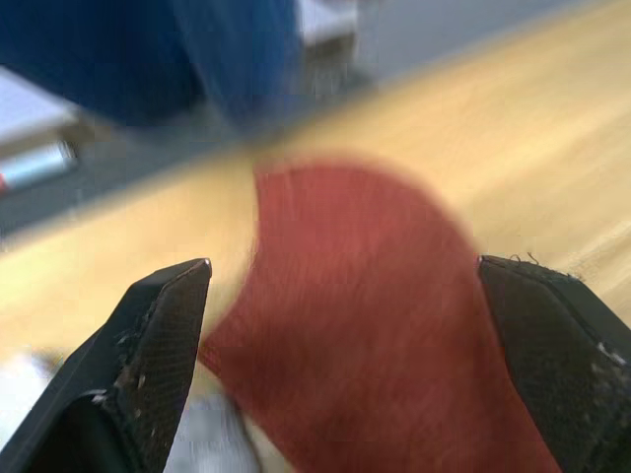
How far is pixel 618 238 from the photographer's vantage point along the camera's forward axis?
0.131m

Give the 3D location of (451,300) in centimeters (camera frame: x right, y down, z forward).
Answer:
(3.4, 1.7, 9.7)

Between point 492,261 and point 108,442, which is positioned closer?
point 108,442

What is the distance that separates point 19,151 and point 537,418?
3.403 feet

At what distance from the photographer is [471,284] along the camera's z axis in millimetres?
117

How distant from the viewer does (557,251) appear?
0.417 ft

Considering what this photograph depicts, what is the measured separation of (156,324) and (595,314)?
7.7 centimetres

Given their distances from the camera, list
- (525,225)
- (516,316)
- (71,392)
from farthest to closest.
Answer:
1. (525,225)
2. (516,316)
3. (71,392)

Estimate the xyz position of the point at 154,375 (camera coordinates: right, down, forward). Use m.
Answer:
(-0.028, 0.025, 0.066)

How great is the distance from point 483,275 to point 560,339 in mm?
30

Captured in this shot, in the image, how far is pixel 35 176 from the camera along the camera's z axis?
0.844 meters

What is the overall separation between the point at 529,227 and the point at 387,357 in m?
0.072

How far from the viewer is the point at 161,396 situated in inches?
2.70

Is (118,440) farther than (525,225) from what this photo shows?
No

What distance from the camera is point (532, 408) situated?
79mm

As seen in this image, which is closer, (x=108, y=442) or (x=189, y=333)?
(x=108, y=442)

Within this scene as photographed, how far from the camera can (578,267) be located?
0.410 ft

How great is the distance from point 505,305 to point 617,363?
0.033 metres

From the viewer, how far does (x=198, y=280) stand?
0.311ft

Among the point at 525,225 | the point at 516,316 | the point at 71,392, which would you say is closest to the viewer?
the point at 71,392

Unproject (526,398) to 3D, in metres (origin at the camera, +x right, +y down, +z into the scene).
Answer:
(0.046, 0.035, 0.082)

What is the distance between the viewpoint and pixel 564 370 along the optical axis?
0.224 feet
